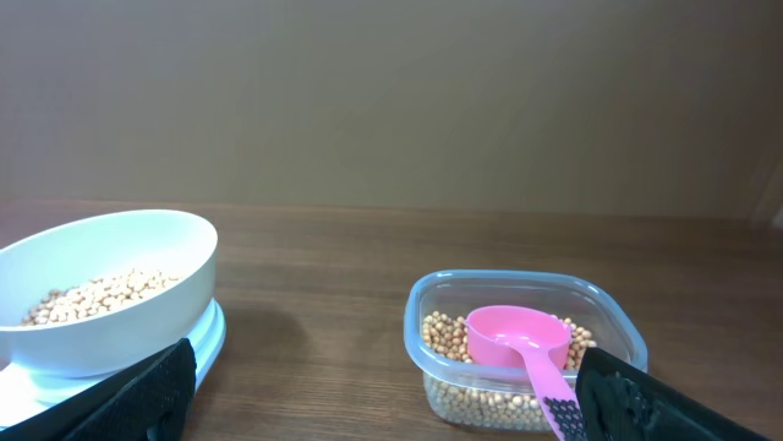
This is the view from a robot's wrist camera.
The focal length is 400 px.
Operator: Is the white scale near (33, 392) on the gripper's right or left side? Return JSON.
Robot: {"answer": "left"}
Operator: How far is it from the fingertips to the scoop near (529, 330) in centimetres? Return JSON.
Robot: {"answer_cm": 25.7}
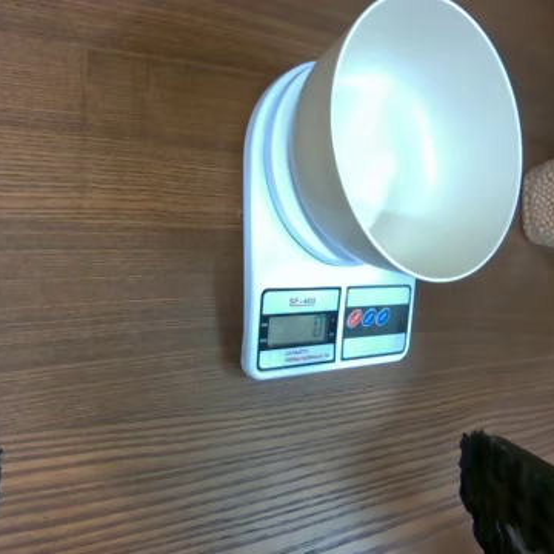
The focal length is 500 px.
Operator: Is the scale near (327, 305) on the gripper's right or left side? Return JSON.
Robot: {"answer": "right"}
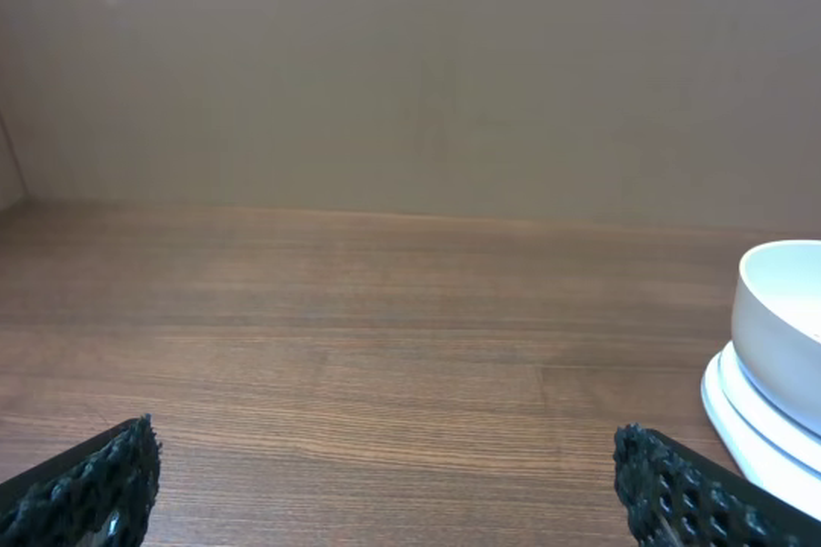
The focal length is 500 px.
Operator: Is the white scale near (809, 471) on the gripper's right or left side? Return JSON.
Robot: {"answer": "right"}
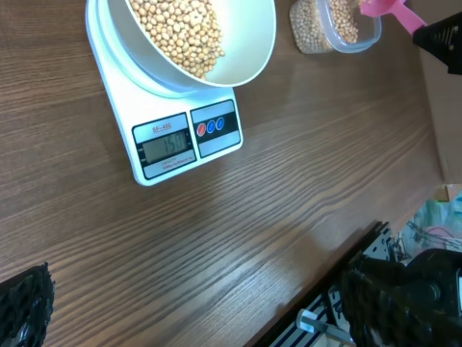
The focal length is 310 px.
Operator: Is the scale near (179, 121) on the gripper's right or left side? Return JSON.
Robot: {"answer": "left"}
